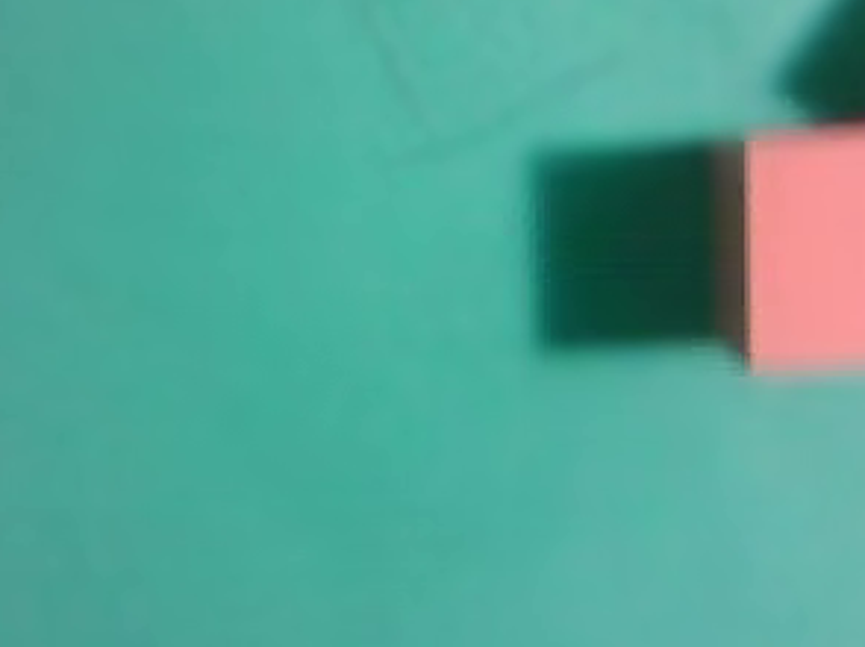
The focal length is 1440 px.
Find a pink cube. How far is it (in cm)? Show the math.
Pixel: (854, 219)
Endpoints: (848, 127), (855, 368)
Span in pixels = √((855 − 848)² + (368 − 127)²) = 241 px
Real span ≈ 3.2 cm
Distance from the camera = focal length × real span / span in pixels = 1440 × 3.2 / 241 = 19.1 cm
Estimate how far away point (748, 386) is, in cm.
22.8
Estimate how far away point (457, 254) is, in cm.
23.0
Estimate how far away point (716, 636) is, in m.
0.235
